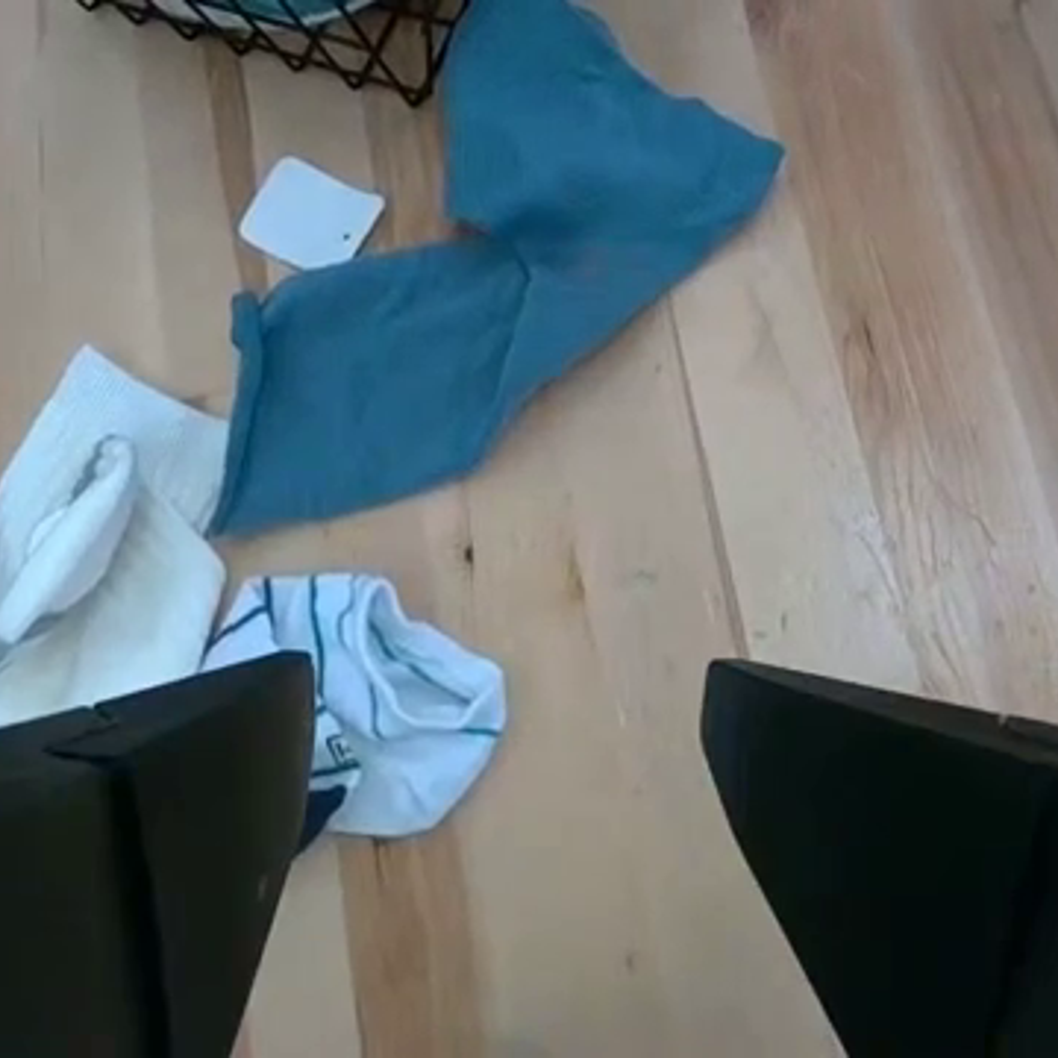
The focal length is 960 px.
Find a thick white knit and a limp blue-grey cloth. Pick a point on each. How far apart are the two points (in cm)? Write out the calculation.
Thick white knit: at (54, 574), depth ≈ 28.5 cm
Limp blue-grey cloth: at (480, 280), depth ≈ 31.4 cm
Difference in the image plane ≈ 16.0 cm
Depth difference = 31.4 - 28.5 = 2.9 cm
Straight-line distance = √(difference in the image plane² + depth difference²) = √(16.0² + 2.9²) = 16.3 cm
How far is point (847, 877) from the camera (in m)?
0.082
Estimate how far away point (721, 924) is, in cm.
26.7
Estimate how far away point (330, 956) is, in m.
0.292
